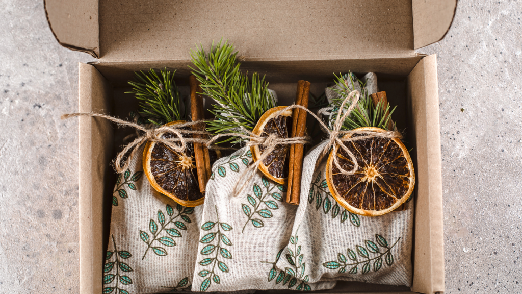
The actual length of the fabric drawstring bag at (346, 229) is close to 13.1 cm.
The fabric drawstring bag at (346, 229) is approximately 9.1 cm in width.
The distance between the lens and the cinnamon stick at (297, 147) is 24.9 cm.
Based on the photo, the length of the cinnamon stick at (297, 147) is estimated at 8.3 cm.
